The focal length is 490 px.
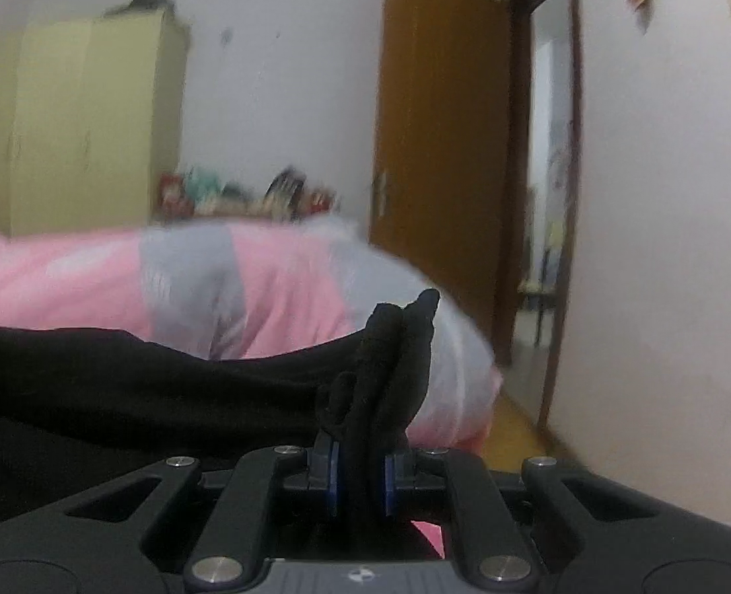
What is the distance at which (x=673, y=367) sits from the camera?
107.7 cm

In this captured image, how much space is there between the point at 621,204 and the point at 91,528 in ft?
5.166

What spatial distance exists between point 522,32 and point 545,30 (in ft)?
0.632

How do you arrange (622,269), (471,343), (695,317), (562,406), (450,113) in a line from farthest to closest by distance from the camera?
(450,113)
(562,406)
(622,269)
(695,317)
(471,343)

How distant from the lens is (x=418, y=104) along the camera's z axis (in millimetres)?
2101

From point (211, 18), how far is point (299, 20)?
0.468 meters

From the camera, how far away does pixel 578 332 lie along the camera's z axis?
1.622 m

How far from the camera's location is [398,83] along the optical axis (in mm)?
2031

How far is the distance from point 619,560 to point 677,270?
129.1cm

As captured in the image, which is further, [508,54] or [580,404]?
[508,54]

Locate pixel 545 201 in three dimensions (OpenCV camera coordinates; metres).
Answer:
(0.905, -0.484, 2.347)

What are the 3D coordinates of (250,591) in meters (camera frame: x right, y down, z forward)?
(-0.014, 0.036, 0.052)

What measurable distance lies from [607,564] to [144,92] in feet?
7.484

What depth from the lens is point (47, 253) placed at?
0.572 m

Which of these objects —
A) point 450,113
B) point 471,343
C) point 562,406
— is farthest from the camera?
point 450,113

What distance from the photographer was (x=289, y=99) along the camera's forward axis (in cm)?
231.1

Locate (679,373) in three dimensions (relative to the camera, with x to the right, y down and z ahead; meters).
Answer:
(0.790, 0.189, 1.049)

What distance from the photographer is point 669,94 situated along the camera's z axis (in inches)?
42.19

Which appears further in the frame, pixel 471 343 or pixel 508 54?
pixel 508 54

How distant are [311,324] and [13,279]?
41.9 centimetres

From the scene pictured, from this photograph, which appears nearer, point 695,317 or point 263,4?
point 695,317

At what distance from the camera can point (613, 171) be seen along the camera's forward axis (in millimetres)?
1404

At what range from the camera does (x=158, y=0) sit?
183.0 cm
